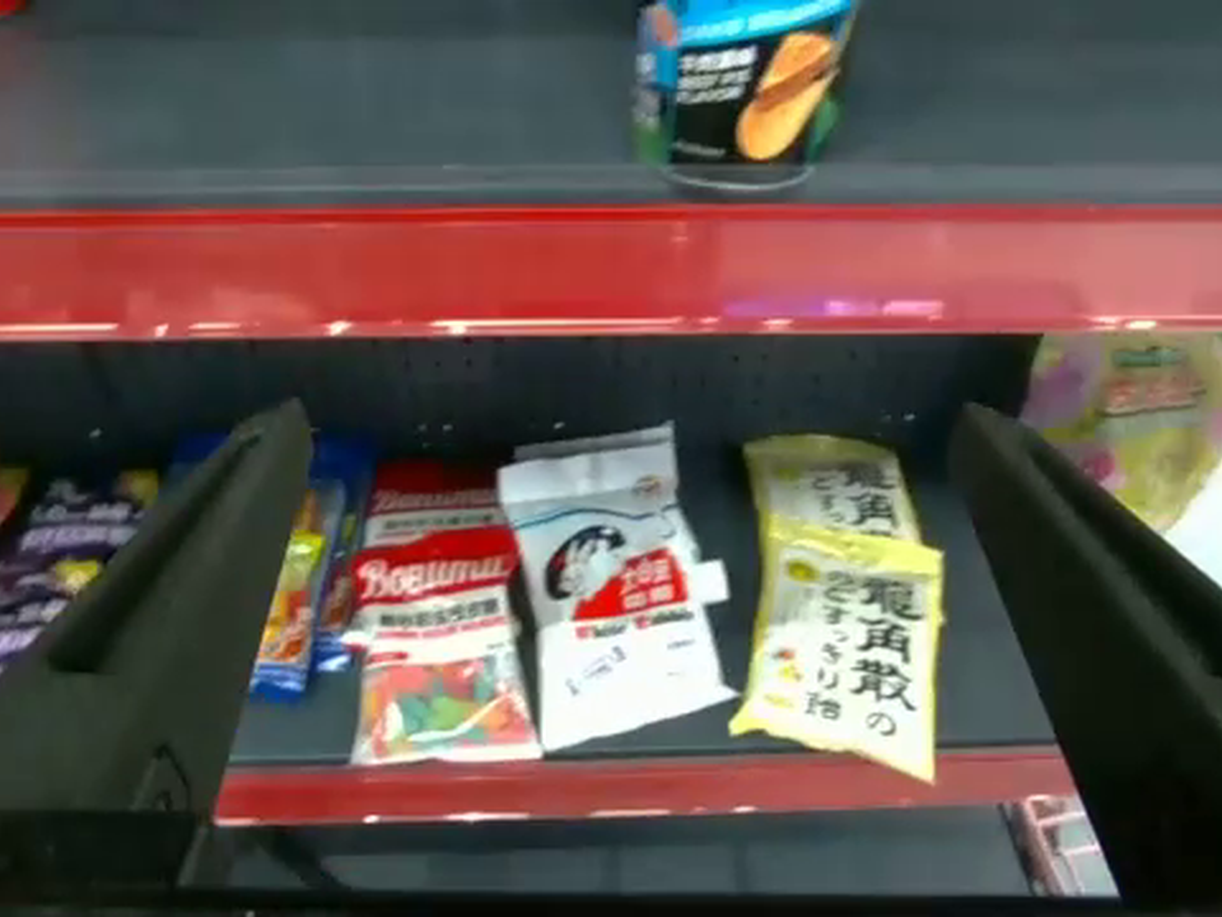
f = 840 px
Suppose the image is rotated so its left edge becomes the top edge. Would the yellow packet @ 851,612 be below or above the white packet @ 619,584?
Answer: below
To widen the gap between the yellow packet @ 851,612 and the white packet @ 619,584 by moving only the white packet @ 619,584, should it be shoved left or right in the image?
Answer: left
